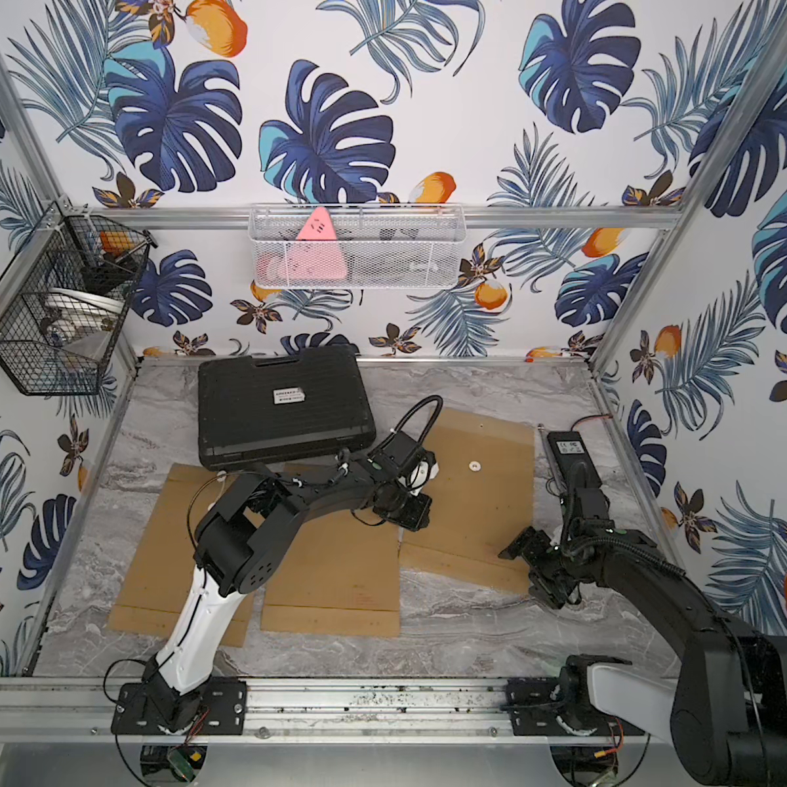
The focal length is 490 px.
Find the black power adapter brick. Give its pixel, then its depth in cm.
(571, 449), 104.4 cm
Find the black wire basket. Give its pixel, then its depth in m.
(48, 322), 0.853 m
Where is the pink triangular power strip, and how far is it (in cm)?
(315, 254), 93.1 cm
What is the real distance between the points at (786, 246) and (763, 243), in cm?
4.1
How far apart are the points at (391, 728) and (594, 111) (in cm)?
105.1
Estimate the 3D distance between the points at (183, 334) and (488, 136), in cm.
80.8
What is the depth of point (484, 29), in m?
0.731
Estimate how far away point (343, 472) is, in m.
0.670
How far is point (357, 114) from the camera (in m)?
0.822
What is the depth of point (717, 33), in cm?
74.2
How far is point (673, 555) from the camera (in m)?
0.970
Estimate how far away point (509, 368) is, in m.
1.231
